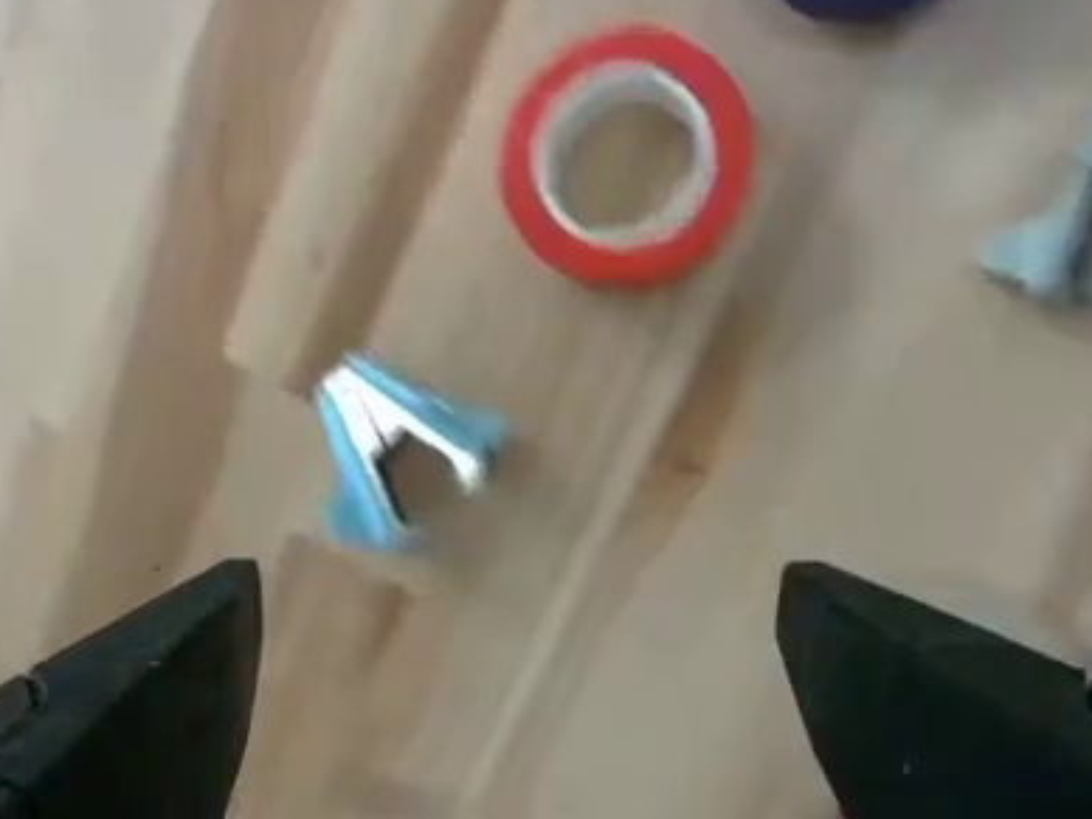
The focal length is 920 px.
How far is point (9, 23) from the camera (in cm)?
30.5
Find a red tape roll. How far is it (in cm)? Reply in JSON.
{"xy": [640, 66], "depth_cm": 22.5}
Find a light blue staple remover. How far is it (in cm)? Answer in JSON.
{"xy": [378, 409], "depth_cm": 26.3}
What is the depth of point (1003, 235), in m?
0.23
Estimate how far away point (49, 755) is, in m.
0.06
